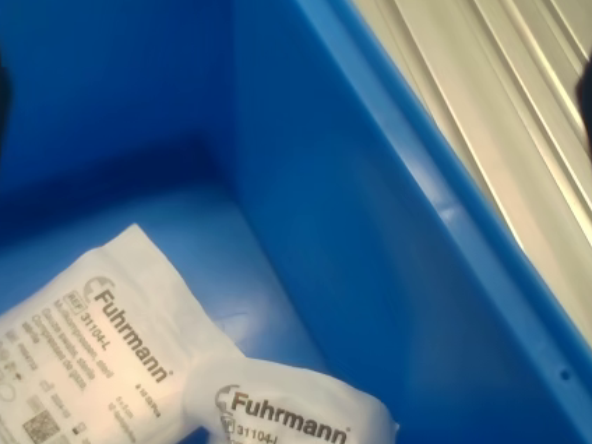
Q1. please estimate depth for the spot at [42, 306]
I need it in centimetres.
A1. 27.2 centimetres

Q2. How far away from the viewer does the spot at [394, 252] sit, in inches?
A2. 9.4 inches

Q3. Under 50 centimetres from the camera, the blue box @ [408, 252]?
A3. Yes

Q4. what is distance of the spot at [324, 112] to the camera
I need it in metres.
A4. 0.245 metres

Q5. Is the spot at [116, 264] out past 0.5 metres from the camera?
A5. No

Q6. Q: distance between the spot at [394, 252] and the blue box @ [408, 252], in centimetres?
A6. 0.8 centimetres

